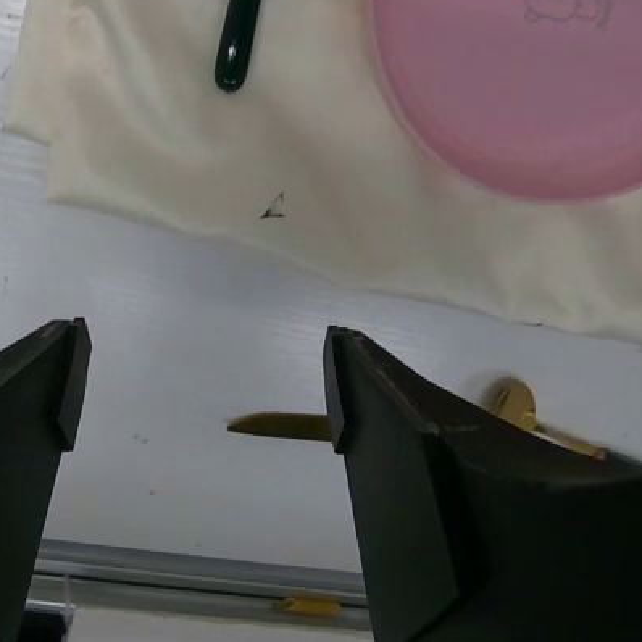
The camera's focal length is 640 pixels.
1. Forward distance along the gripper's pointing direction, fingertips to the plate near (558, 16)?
Around 20.5 cm to go.
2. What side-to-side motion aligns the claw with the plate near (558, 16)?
That's 16.4 cm right.
